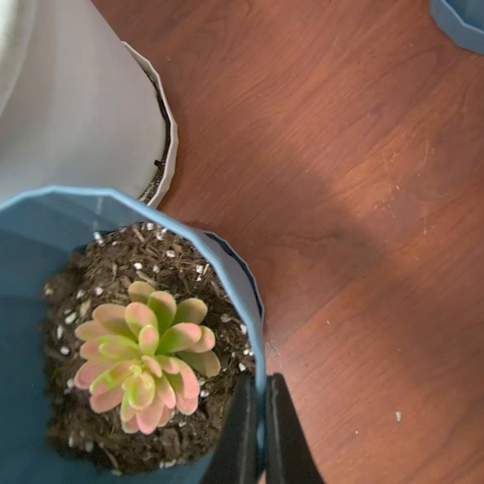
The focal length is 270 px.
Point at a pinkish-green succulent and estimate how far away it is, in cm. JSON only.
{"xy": [147, 341], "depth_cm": 13.2}
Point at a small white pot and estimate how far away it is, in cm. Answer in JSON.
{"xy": [47, 115], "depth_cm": 12.2}
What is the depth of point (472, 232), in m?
0.192
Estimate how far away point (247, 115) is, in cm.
21.7
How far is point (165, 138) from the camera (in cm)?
21.5
